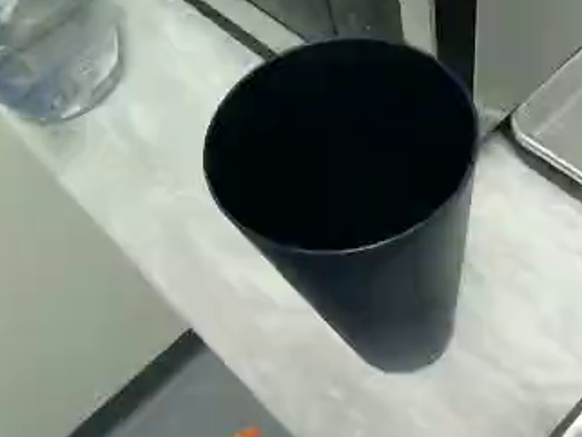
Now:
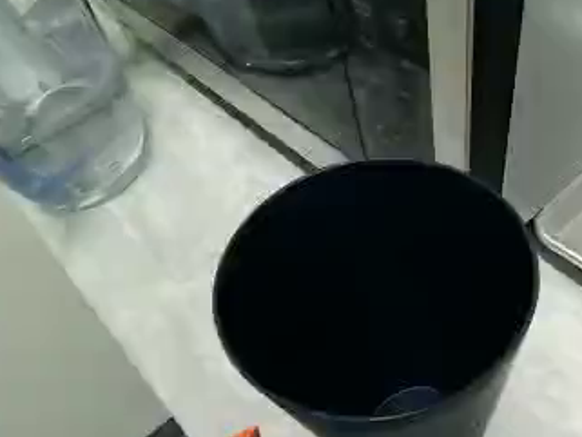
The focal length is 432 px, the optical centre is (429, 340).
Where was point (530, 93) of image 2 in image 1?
out of view
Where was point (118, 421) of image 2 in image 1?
[124, 345]
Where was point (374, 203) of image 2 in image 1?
[343, 86]
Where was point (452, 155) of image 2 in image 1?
[420, 42]
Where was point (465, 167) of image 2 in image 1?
[429, 52]
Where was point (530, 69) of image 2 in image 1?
out of view
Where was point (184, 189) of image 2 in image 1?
[164, 96]
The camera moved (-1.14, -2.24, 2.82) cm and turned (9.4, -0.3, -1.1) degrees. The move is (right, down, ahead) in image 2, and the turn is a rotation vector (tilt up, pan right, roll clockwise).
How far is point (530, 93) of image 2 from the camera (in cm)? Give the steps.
In image 1: out of view, so can't triangulate
Depth by eye: about 20.2 cm
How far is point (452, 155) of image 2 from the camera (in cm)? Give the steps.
In image 1: (420, 42)
Lens distortion: small
With the camera's turn undone = (420, 42) rotated by (-9.4, 0.3, 1.1) degrees = (428, 137)
Parallax in x = 428 - 452 = -24 px
Pixels from centre = 428 - 429 = -1 px
Depth = (focal length * move right - pixels from centre * move ahead) / parallax = (432 * (-1.14) - (-1) * 2.82) / (-24) = (-492.48 - (-2.82)) / (-24) = -489.66 / (-24) = 20.4 cm
